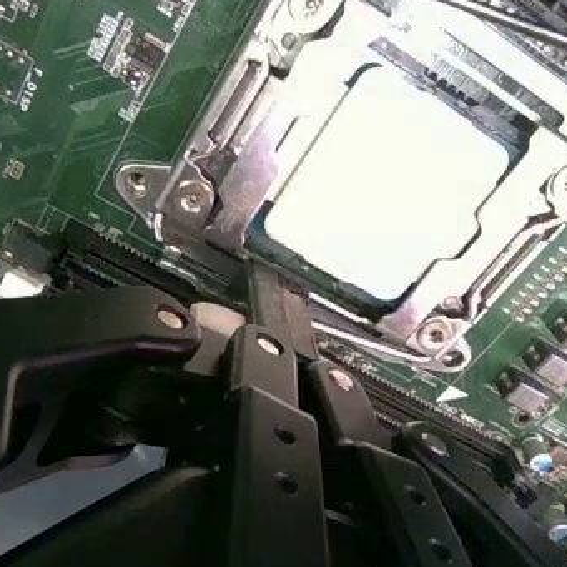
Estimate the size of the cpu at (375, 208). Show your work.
Physical size ~ 4.4 cm
Endpoints: (331, 274), (446, 105)
Apparent size = sqrt((446 - 331)**2 + (274 - 105)**2) = 204 px
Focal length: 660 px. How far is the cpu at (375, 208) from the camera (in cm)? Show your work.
Distance = focal length * physical size / apparent size = 660 * 4.4 / 204 = 14.2 cm
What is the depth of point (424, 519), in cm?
8.9
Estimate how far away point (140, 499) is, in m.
0.080
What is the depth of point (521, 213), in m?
0.149
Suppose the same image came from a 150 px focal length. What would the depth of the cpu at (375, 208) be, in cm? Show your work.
Distance = focal length * physical size / apparent size = 150 * 4.4 / 204 = 3.2 cm
